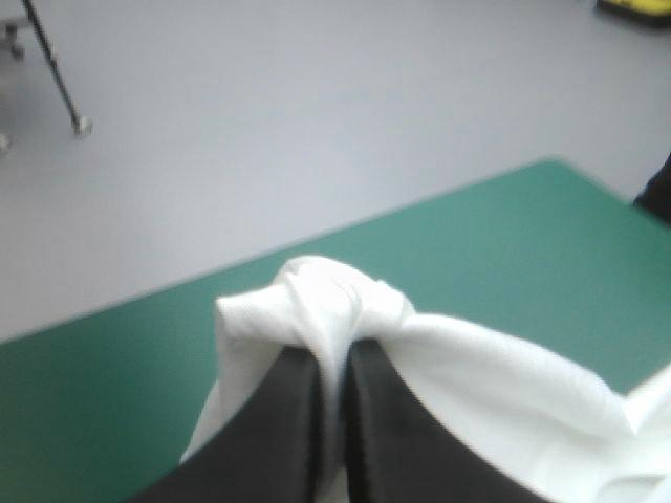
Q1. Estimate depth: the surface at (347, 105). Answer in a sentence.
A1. It's 2.11 m away.

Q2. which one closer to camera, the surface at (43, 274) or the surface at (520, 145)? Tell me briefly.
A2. The surface at (43, 274), I think.

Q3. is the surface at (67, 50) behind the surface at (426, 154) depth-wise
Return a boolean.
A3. true

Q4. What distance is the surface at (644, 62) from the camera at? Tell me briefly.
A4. Maybe 2.30 m.

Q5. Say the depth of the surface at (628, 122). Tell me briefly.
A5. Looks like 1.96 m.

